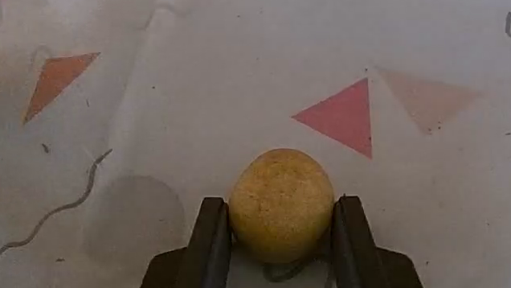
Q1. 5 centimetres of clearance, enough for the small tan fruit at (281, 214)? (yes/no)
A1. yes

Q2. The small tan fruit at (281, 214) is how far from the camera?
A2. It's 10.9 centimetres away.

